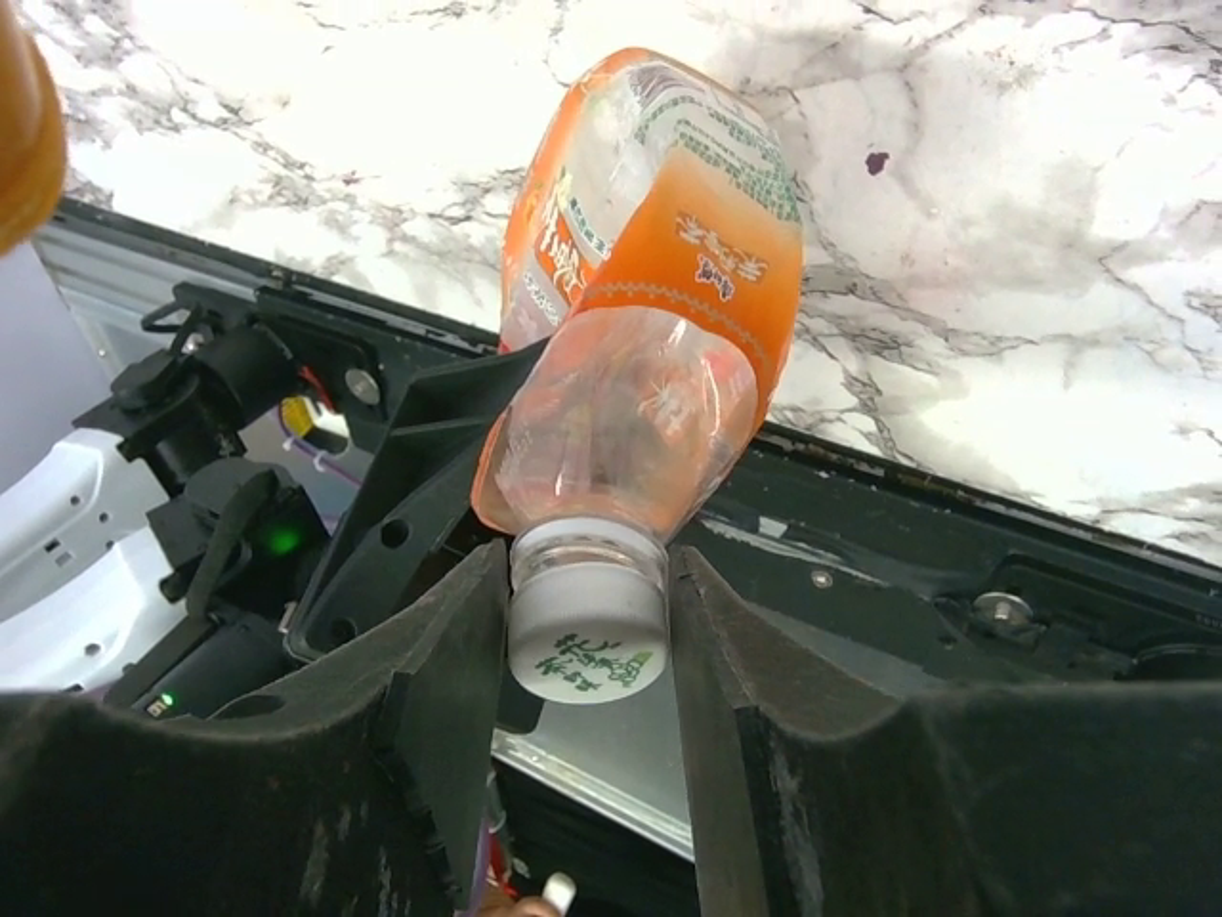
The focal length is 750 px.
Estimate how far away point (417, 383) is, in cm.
25.9
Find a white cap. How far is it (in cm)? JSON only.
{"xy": [587, 621], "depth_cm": 12.9}
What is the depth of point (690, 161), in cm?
16.0
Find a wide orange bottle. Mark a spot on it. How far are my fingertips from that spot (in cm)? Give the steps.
Where the fingertips would meet: at (587, 562), depth ≈ 14.9 cm
Wide orange bottle: at (646, 392), depth ≈ 15.8 cm
Forward = object depth - fingertip depth = 15.8 - 14.9 = 0.9 cm
Right of the fingertips ≈ 1.2 cm
Down from the fingertips ≈ -3.4 cm
Distance = √(forward² + right² + down²) = √(0.9² + 1.2² + (-3.4)²) = 3.7 cm
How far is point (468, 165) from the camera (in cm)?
38.3
